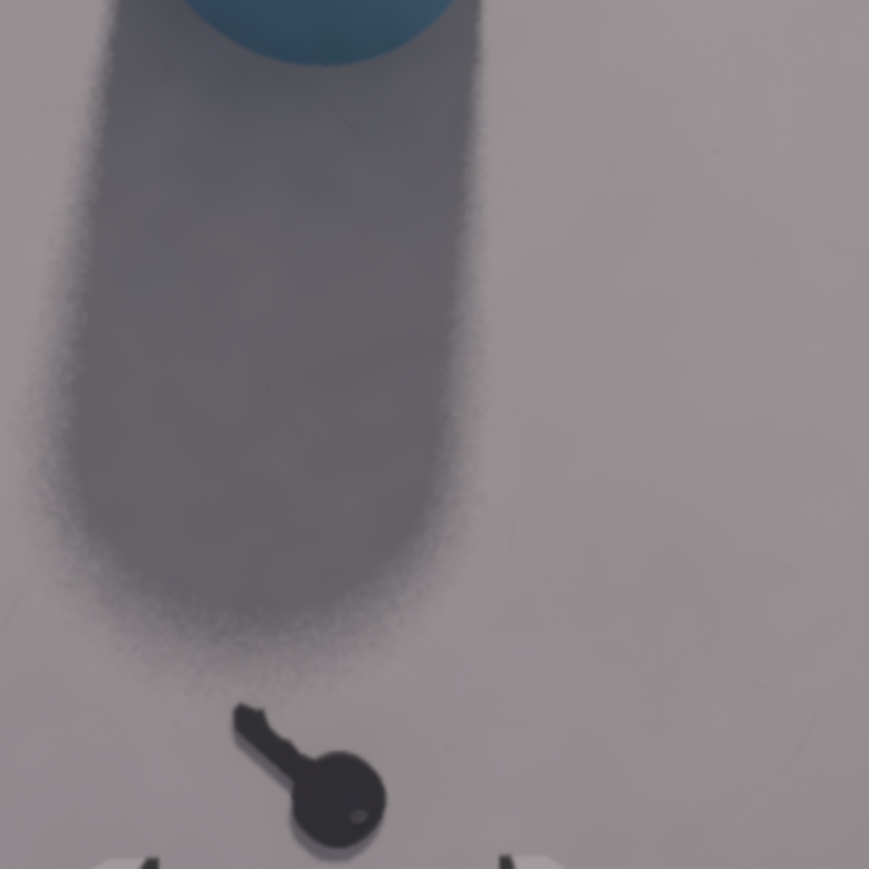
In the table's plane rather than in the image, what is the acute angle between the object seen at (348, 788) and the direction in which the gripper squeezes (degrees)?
44 degrees
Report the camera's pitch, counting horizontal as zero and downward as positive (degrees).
82 degrees
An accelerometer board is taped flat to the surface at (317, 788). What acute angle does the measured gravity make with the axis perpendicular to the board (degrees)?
1 degree
